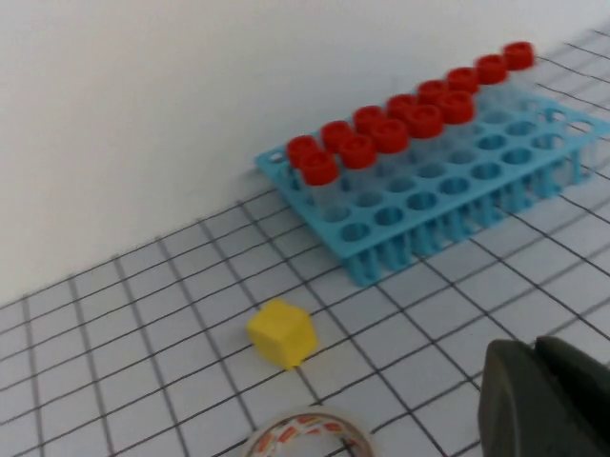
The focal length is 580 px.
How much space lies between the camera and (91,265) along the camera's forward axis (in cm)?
64.3

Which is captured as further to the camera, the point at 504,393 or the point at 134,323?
the point at 134,323

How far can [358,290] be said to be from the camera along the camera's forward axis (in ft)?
1.685

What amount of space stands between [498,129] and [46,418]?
1.525 ft

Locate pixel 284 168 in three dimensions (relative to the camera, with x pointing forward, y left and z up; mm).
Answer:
(590, 23, 68)

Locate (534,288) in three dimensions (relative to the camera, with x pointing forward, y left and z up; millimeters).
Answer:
(469, -182, -43)

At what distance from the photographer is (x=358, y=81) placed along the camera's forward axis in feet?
2.162

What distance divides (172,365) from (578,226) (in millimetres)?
373

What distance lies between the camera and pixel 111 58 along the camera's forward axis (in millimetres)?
540

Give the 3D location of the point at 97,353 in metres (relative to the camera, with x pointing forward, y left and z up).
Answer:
(0.526, 0.189, -0.108)

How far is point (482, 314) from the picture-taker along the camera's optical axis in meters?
0.460

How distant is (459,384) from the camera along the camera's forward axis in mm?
414

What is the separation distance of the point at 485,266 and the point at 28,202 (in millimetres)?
440

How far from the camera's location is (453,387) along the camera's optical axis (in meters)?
0.413

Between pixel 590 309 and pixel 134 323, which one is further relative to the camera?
pixel 134 323

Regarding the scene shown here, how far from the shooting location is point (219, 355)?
489mm

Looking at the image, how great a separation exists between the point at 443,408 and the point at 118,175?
15.55 inches

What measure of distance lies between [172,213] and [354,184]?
0.799 feet

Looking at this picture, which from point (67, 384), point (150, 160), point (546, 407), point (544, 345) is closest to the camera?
point (546, 407)

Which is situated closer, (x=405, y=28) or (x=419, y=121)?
(x=419, y=121)

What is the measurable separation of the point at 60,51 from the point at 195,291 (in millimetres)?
249

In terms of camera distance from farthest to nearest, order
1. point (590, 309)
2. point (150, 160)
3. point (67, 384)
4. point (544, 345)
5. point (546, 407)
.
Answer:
point (150, 160), point (67, 384), point (590, 309), point (544, 345), point (546, 407)

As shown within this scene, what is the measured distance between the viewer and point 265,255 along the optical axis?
588 millimetres
